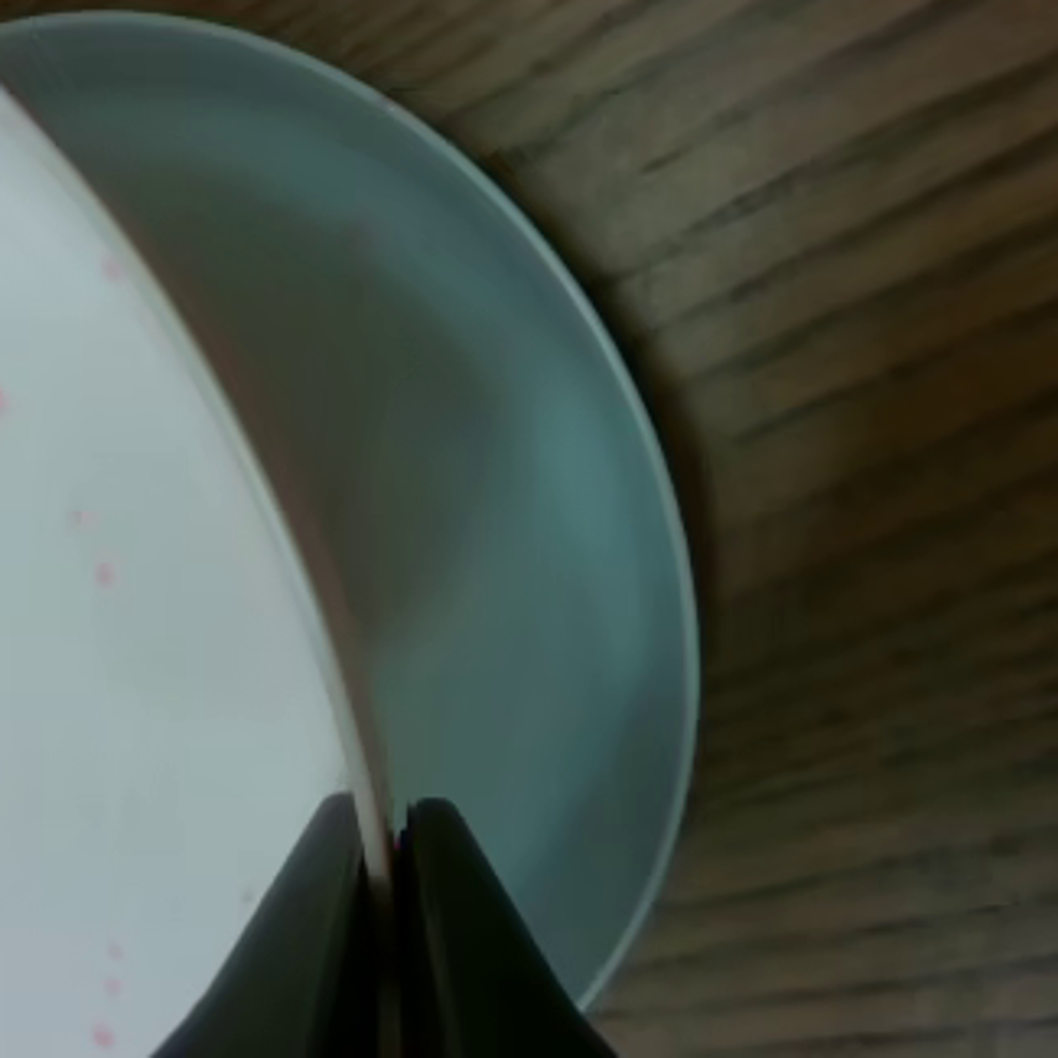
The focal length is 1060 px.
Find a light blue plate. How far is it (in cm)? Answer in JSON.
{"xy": [375, 294], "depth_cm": 16.0}
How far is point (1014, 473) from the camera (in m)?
0.140
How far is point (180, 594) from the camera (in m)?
0.098
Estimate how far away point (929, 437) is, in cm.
14.3
